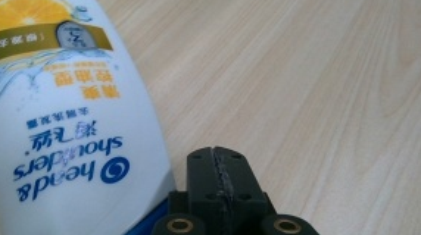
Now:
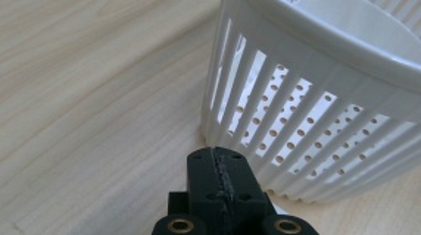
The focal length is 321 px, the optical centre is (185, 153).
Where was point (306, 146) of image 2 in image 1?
out of view
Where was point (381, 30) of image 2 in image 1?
out of view
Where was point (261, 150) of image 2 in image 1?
out of view
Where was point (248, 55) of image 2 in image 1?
out of view
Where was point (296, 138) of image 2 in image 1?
out of view
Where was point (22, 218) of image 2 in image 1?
out of view
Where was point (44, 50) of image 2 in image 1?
out of view
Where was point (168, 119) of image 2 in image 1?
out of view
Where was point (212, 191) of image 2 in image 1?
on the gripper
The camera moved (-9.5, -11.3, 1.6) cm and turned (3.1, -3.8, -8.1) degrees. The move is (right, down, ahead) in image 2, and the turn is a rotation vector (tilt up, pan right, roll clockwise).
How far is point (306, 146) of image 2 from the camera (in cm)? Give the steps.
Same point in image 1: out of view, so can't triangulate
Estimated depth ~ 11.7 cm
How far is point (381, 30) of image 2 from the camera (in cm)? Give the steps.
Same point in image 1: out of view, so can't triangulate
Estimated depth ~ 20.9 cm
